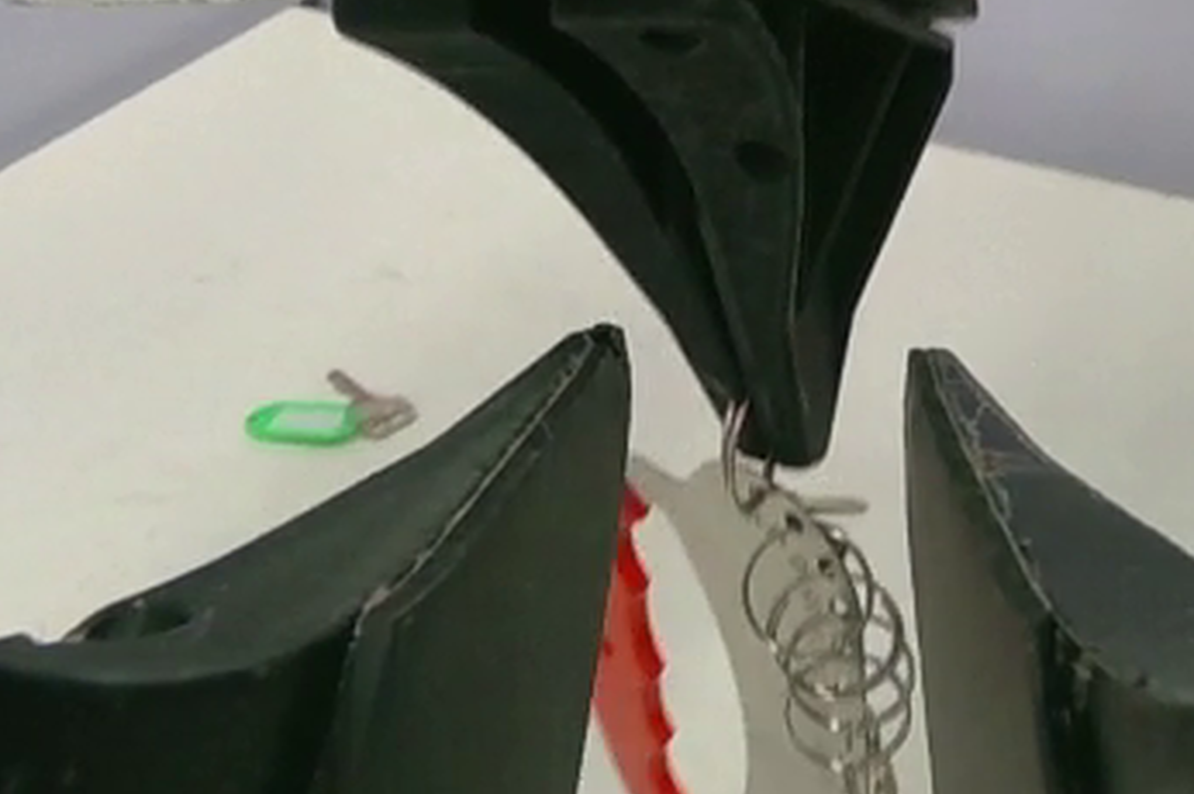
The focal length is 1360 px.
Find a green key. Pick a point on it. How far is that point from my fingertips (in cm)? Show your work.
Where the fingertips would meet: pixel (758, 372), depth ≈ 14.9 cm
Green key: pixel (284, 422), depth ≈ 56.6 cm
Forward = object depth − fingertip depth = 56.6 − 14.9 = 41.7 cm
Right of the fingertips ≈ -21.2 cm
Down from the fingertips ≈ 6.9 cm
Straight-line distance = √(forward² + right² + down²) = √(41.7² + (-21.2)² + 6.9²) = 47.3 cm
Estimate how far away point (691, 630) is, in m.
0.486
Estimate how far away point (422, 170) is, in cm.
74.6
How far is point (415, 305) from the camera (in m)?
0.642
